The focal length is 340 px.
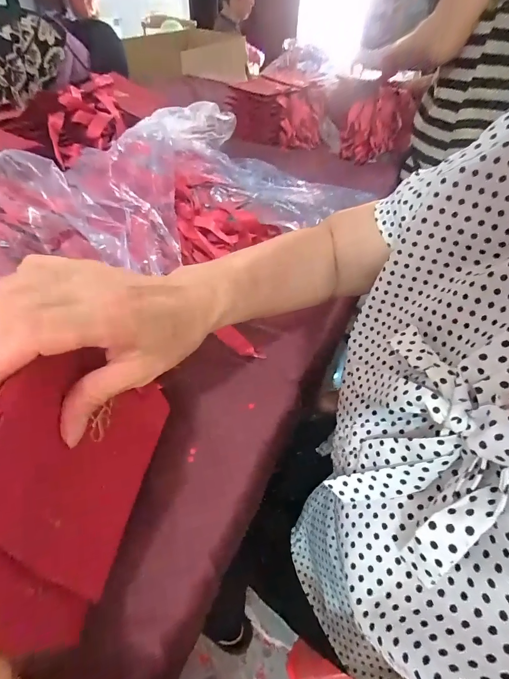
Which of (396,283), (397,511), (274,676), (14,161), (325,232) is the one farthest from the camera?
(274,676)

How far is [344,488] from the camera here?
244mm

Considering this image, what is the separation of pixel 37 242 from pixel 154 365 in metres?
0.303

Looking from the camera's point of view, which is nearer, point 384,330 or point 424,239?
point 424,239

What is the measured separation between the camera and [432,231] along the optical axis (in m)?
0.247

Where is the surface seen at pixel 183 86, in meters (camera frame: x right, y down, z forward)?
(-0.271, -0.965, 1.330)

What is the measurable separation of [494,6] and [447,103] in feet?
0.412

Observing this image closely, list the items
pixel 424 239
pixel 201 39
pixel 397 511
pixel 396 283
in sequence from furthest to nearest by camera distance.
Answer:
pixel 201 39 → pixel 396 283 → pixel 424 239 → pixel 397 511

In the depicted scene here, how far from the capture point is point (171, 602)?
0.736 feet

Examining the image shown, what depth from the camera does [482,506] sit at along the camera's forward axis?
16.3 centimetres

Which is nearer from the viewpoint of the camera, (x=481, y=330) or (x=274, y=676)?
(x=481, y=330)

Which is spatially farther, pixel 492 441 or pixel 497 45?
pixel 497 45

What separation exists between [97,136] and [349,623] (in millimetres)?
817

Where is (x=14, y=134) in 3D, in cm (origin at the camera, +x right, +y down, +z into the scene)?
(-42.5, -36.3, 61.7)

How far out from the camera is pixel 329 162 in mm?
872

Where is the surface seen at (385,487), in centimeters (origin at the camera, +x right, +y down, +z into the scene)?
(8.7, 9.8, 22.3)

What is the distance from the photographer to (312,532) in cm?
41.1

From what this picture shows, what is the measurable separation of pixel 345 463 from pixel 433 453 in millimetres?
85

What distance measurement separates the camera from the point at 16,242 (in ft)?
1.238

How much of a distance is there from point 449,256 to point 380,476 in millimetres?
164

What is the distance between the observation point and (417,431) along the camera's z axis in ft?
0.784

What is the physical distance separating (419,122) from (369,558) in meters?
0.749

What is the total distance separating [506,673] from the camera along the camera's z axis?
0.445 feet
